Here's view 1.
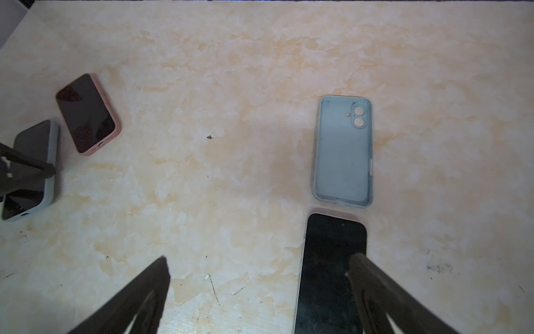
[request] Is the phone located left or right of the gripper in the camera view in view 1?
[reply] left
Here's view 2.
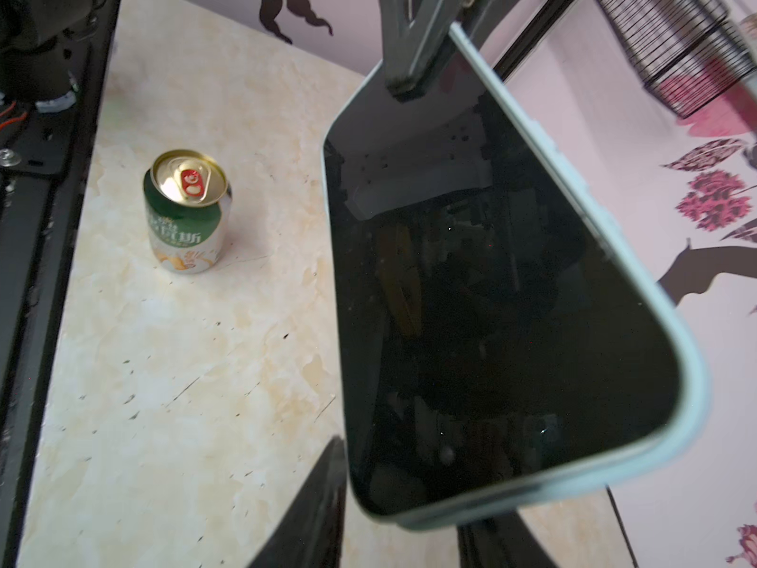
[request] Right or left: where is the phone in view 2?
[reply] right
